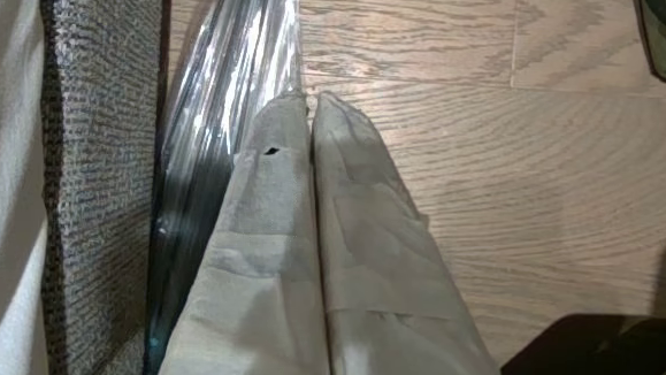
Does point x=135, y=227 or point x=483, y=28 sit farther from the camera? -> Point x=483, y=28 is further.
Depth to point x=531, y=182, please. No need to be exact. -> About 61 cm.
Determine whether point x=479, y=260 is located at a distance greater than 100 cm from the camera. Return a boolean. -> False
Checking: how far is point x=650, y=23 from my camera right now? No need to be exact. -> It's 59 cm away.
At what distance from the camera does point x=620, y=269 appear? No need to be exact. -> 62 cm, roughly.
